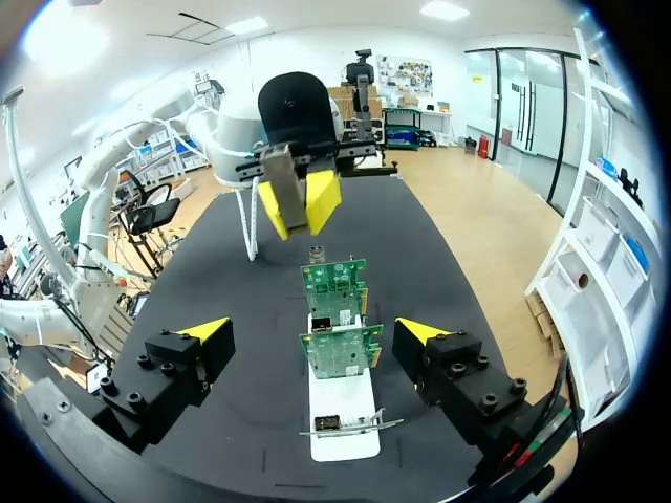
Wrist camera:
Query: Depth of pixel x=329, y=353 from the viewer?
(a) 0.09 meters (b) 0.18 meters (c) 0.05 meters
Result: b
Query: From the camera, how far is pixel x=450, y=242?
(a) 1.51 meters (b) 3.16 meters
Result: a
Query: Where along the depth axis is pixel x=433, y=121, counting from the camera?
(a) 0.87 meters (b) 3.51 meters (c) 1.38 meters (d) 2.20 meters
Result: b
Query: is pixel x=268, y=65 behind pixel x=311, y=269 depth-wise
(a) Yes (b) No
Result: a
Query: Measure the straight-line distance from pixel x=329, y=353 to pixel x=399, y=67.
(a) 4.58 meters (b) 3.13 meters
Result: a
